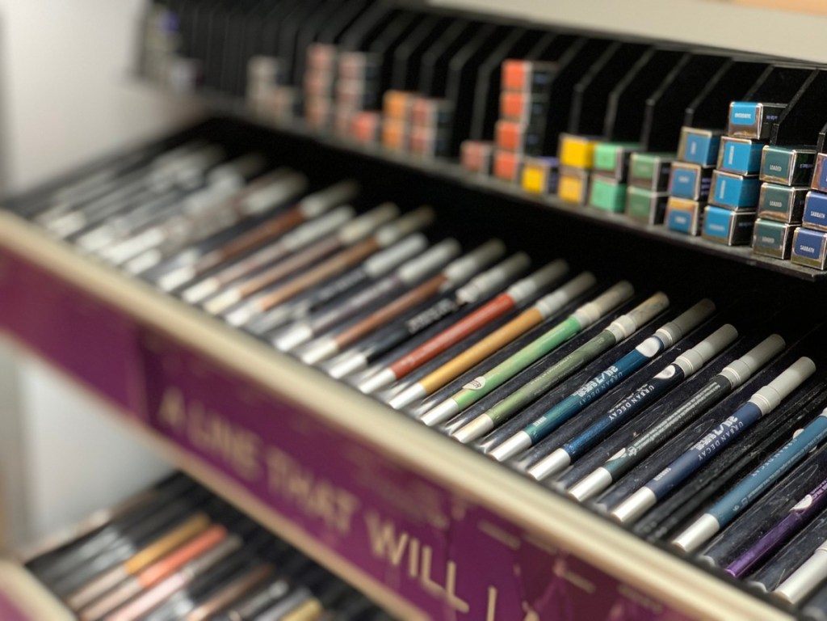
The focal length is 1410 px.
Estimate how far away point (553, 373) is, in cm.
63.9
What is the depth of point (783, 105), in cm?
59.6
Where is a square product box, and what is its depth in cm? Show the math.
Position in the image: (787, 165)
Edge pixels: (761, 164), (814, 166)
Span in the image = sqrt((814 - 761)**2 + (166 - 164)**2) = 53 px
True span ~ 2.2 cm
Depth = focal length * true span / span in the image = 1410 * 2.2 / 53 = 58.5 cm
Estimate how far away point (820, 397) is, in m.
0.604
